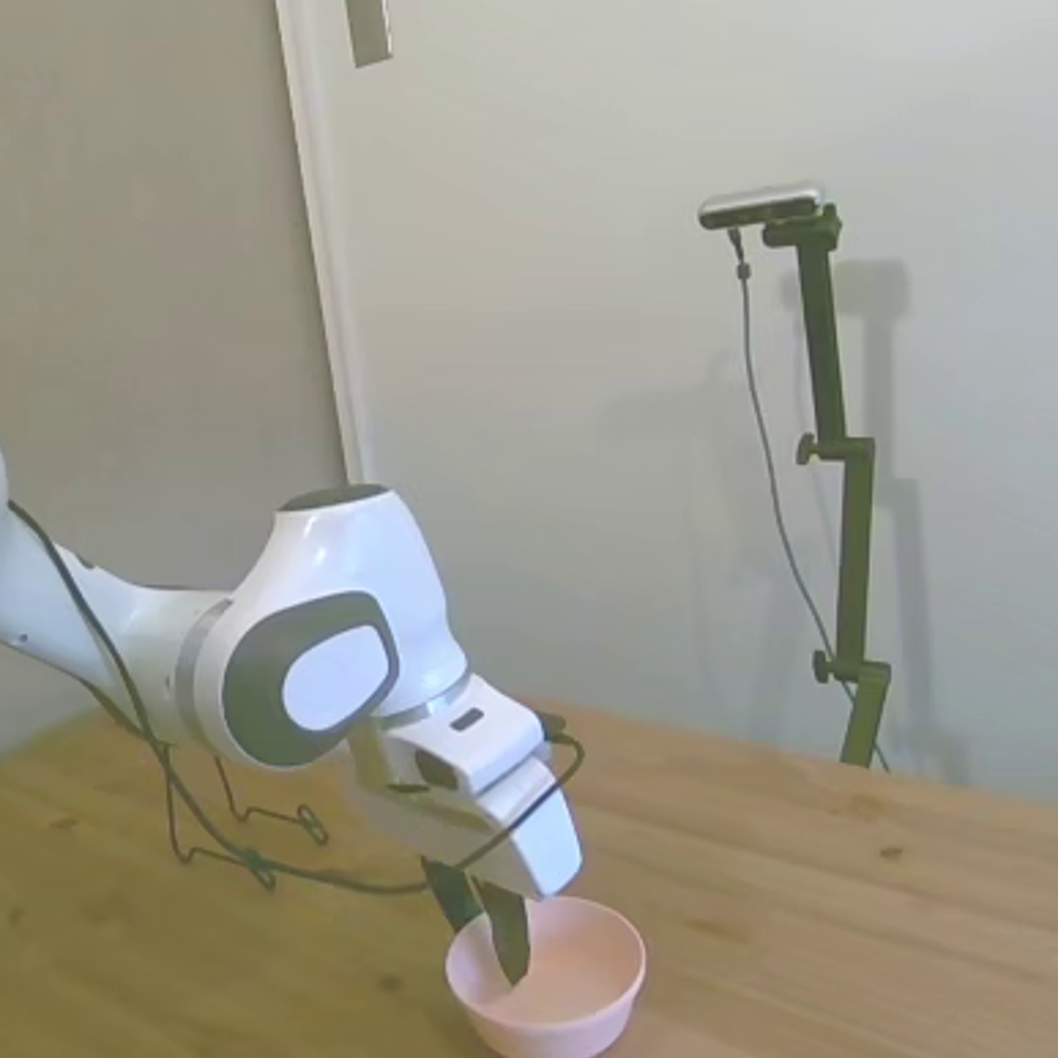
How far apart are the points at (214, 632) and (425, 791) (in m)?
0.176
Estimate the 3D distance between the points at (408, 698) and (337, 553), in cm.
9.9
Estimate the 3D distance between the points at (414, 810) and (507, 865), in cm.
8.3
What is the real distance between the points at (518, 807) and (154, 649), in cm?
22.3
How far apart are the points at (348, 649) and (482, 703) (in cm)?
11.2
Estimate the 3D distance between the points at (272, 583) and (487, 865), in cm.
22.1
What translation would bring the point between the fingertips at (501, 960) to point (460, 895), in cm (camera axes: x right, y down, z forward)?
-2.8, -4.5, -0.1
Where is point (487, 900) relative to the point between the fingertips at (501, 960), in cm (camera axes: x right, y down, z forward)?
-1.2, -5.6, -4.4
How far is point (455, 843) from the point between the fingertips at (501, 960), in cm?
11.8
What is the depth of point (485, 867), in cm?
65.0
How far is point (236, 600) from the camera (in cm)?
58.4
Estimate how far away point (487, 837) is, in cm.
63.3
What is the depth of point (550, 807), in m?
0.614
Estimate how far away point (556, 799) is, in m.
0.618
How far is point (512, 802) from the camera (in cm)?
60.4
